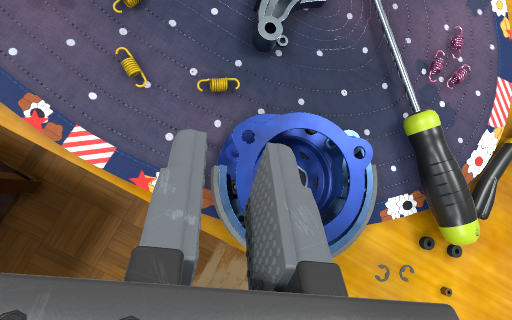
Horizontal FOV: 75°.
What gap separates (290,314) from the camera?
2.54 inches

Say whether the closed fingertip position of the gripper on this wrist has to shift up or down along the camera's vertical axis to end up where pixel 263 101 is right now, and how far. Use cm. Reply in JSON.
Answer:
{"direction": "up", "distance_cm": 5.1}

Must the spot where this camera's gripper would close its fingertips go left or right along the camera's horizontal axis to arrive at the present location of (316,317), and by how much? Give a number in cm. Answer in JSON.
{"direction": "right", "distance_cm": 2.3}

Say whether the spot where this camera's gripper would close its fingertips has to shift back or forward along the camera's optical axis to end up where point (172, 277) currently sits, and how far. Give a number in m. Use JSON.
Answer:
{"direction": "back", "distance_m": 0.061}

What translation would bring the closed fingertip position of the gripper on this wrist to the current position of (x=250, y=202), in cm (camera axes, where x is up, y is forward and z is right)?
(-1.1, 0.1, 0.9)

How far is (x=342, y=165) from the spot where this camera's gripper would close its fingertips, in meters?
0.127

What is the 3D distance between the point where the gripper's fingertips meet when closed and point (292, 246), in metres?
0.051

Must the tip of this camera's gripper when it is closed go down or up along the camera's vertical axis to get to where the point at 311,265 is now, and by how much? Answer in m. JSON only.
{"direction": "down", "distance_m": 0.020}

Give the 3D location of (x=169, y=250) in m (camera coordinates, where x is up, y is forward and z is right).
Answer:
(-0.020, 0.075, -0.019)

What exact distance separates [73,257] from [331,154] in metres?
0.879

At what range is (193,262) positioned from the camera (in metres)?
0.078

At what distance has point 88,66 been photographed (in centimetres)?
23.1

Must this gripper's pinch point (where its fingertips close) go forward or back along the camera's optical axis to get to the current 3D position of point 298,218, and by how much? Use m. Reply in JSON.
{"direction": "back", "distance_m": 0.037}

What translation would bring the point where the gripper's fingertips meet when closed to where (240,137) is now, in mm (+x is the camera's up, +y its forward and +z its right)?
(20, 81, 1)

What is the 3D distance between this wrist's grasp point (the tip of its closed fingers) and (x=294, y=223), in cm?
4.6

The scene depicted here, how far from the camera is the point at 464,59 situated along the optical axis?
0.301 meters

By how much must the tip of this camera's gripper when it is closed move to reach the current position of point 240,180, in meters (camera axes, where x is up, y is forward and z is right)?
(-0.007, 0.078, 0.001)

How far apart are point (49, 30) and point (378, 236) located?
0.936ft

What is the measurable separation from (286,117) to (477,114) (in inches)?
7.66

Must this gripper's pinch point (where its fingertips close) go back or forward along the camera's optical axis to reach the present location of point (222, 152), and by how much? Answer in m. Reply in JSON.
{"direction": "forward", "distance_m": 0.106}
